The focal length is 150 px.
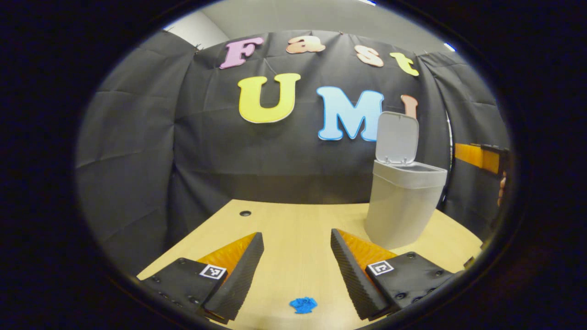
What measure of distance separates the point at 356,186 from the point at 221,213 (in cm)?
73.5

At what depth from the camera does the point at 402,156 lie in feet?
1.526

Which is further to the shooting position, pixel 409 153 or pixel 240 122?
pixel 240 122

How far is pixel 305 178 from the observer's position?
2.522 ft

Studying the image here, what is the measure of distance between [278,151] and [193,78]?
0.880m

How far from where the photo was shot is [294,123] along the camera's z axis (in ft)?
2.319

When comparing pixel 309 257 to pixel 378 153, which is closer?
pixel 309 257

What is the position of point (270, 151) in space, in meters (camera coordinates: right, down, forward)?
(-0.112, -0.108, 0.742)

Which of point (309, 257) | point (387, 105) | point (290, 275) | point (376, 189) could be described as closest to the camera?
point (290, 275)

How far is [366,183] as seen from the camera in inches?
29.93

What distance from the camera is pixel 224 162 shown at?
76.5 cm

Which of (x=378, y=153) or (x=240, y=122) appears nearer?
(x=378, y=153)

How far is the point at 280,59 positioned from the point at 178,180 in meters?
1.120

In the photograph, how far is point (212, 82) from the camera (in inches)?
26.25

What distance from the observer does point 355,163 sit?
740 millimetres

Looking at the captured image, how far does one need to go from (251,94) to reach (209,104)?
28.0 cm

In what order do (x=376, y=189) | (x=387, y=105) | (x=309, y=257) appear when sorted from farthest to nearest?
(x=387, y=105)
(x=376, y=189)
(x=309, y=257)

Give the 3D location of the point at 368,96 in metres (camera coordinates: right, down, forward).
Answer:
(0.430, -0.473, 0.648)

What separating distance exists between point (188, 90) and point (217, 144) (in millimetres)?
543

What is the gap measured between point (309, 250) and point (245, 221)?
0.315 metres

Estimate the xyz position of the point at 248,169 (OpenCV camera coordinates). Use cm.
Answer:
(-24.0, -0.4, 76.8)

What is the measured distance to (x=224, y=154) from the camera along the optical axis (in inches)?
29.66

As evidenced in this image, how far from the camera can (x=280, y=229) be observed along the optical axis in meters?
0.537
